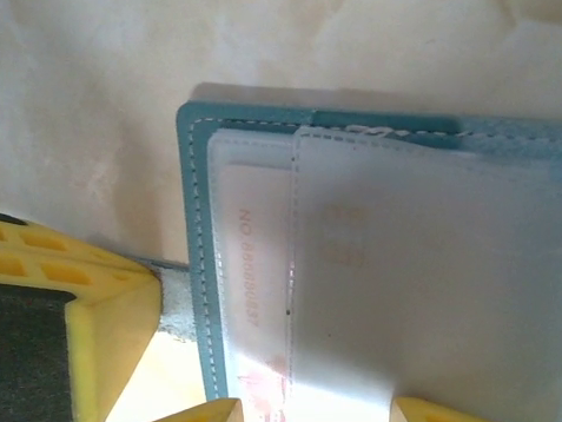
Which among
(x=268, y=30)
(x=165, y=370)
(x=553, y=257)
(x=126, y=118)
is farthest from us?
(x=165, y=370)

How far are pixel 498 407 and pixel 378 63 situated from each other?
6.5cm

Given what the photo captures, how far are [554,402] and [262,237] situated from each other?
6.1cm

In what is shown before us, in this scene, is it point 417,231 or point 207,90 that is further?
point 207,90

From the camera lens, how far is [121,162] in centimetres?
12.1

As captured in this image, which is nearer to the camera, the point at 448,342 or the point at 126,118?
the point at 448,342

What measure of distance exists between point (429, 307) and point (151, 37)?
0.263 feet

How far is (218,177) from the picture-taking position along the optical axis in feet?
0.316

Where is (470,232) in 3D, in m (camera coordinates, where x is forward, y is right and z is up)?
(0.073, 0.031, -0.004)

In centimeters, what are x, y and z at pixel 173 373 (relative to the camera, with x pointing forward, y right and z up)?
(13.7, -3.2, -4.8)

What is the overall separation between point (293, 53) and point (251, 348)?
0.063 m

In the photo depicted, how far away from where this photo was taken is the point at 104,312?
0.306 ft

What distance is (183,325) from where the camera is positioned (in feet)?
0.417

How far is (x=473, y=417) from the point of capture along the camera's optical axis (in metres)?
0.074

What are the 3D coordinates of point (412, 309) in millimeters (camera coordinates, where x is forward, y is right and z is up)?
(81, 24, -18)

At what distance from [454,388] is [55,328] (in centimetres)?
7.4

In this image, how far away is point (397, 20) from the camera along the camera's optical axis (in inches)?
3.01

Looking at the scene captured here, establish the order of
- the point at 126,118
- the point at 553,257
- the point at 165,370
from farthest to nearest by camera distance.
the point at 165,370 > the point at 126,118 > the point at 553,257

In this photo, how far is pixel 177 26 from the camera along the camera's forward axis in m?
0.100

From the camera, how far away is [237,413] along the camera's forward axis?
87 millimetres

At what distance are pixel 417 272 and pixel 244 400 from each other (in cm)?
5.8

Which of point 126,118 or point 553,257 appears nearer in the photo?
point 553,257

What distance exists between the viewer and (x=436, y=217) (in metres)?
0.075
